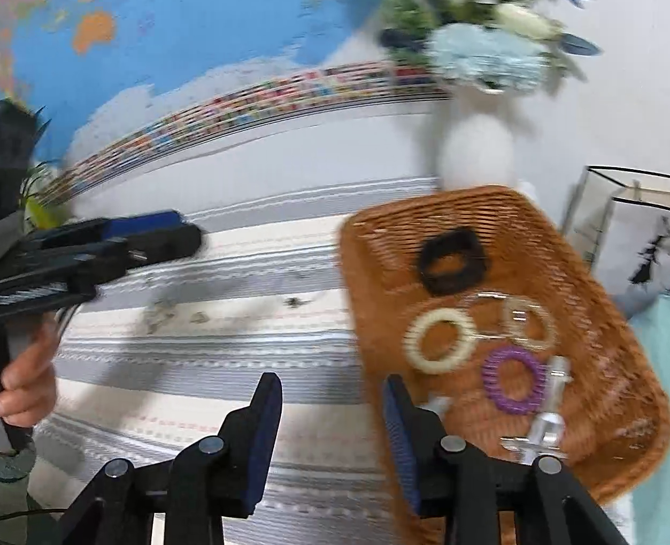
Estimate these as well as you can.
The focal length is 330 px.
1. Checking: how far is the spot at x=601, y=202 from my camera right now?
Maybe 0.351 m.
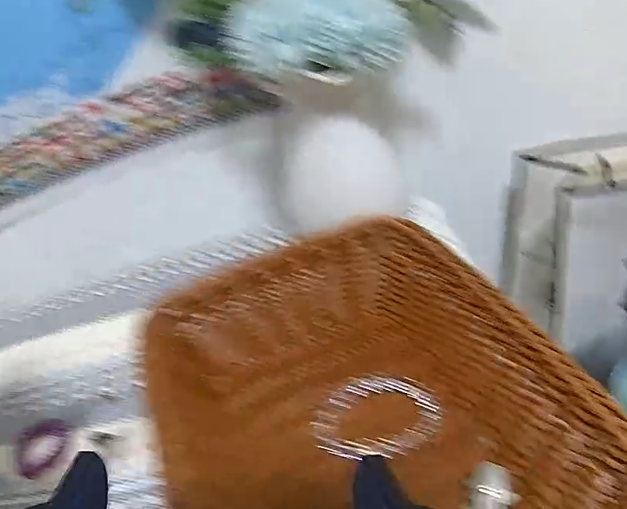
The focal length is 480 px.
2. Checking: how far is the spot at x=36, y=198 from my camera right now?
Maybe 0.404 m.
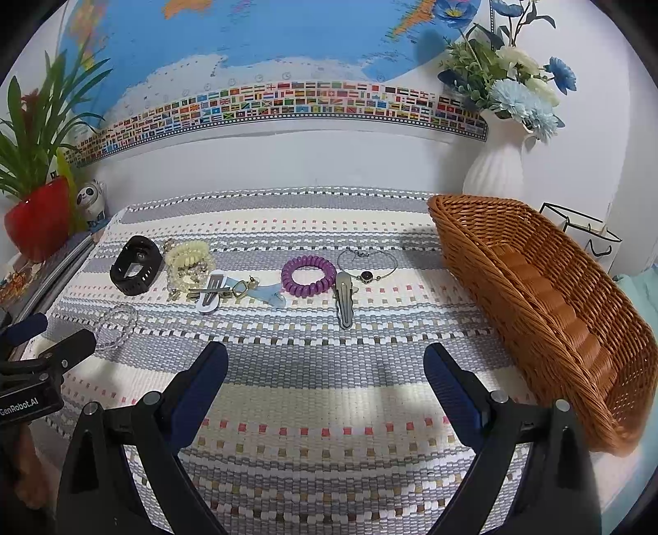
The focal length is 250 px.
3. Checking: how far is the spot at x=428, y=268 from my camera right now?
Maybe 0.253 m.
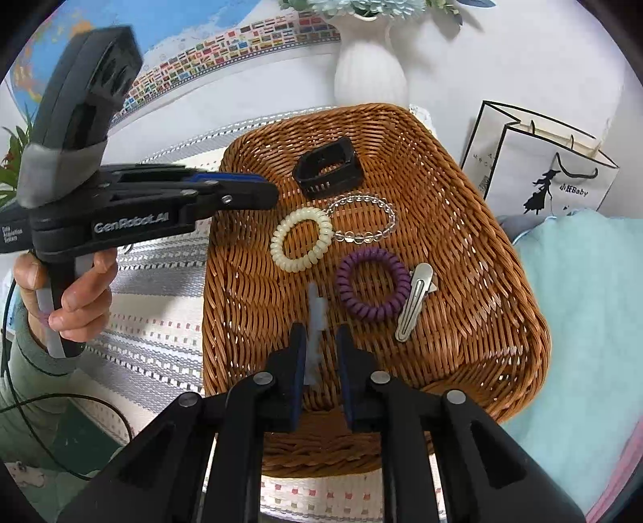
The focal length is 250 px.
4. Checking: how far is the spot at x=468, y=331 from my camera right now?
Maybe 0.145 m.
